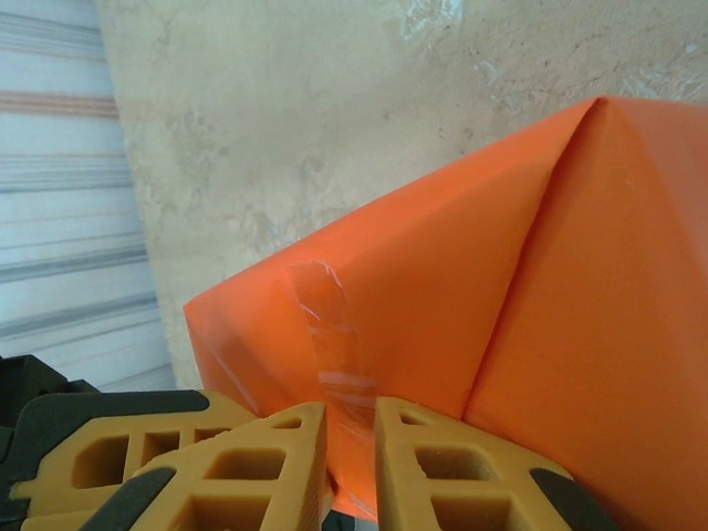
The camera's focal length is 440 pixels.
With columns numbered from the right edge, is the column shift that would bring the orange paper seen at (620, 277) to the centre positive or negative?
A. positive B. negative
A.
Measured horizontally, which side edge of the photo is a shorter distance from the orange paper seen at (620, 277): left or right?
A. right B. left
A.
